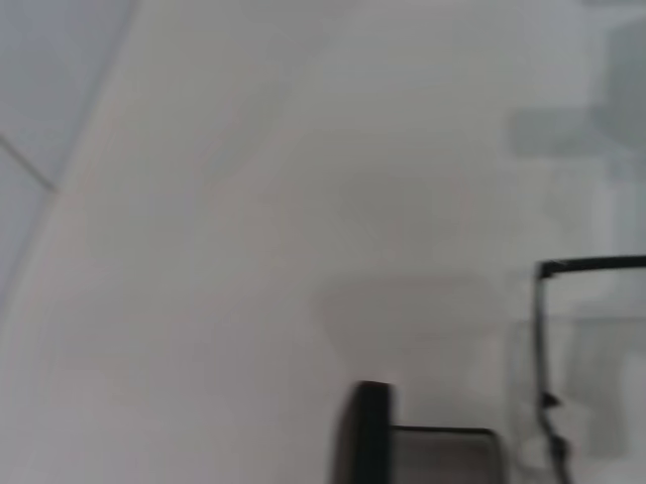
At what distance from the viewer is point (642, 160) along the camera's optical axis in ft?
1.21

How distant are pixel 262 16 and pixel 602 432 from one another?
1.470 ft

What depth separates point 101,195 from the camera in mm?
497

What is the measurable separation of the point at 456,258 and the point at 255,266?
131 mm

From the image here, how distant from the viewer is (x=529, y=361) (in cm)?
32.0

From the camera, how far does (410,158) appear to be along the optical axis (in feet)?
1.38

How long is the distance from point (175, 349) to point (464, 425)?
0.607ft

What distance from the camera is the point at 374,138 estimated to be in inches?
17.34

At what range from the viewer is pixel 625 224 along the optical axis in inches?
13.75

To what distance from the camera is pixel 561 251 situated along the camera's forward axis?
13.82 inches

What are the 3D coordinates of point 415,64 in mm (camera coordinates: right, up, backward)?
(75, 138, -470)

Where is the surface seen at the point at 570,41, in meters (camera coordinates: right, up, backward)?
(0.179, 0.143, -0.438)

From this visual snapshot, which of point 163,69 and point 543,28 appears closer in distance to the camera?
point 543,28

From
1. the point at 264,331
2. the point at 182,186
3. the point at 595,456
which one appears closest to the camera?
the point at 595,456

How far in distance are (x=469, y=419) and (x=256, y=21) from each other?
41.1 centimetres

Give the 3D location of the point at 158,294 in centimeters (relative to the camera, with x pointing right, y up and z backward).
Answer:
(-10.7, -3.4, -42.2)

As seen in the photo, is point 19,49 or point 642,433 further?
point 19,49

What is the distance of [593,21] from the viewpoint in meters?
0.44

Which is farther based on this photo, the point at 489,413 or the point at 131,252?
the point at 131,252

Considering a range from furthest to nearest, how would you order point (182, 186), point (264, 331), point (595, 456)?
point (182, 186) > point (264, 331) > point (595, 456)

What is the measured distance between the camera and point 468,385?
324mm

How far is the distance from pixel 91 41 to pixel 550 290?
0.43 metres

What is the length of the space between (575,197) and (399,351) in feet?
0.46
